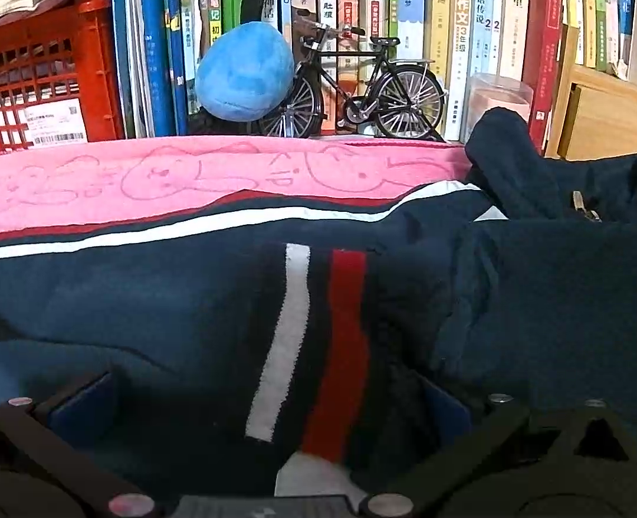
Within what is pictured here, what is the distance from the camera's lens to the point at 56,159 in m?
0.303

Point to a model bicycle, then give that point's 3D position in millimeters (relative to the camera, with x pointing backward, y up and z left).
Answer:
(358,83), at (-342, 143, -36)

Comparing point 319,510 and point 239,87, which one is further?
point 239,87

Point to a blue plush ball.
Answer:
(243, 71)

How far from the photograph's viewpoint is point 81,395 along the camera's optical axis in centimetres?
10.0

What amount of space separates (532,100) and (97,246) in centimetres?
33.6

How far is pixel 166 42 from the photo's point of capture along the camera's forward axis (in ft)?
0.977

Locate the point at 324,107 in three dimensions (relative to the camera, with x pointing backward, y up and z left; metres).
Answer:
(-0.348, 0.124, -0.007)

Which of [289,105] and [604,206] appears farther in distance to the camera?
[289,105]

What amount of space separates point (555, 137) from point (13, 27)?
45.4 centimetres

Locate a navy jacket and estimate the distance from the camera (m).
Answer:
[86,312], 0.170 m

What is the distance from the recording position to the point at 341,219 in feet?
0.708

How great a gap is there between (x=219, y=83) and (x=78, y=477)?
0.272 meters

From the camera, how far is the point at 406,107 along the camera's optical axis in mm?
352

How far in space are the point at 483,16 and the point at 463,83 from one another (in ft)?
0.209

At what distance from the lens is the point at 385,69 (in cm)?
33.9

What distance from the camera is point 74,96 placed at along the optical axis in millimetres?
297

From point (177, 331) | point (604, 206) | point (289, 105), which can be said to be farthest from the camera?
point (289, 105)

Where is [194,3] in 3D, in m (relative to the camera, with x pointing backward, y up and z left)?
(-0.280, 0.191, 0.086)

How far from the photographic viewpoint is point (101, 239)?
0.209 metres

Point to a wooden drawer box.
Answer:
(635, 135)

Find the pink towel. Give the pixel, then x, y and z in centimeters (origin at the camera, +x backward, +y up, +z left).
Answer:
(147,176), at (-28.1, 5.7, 11.5)
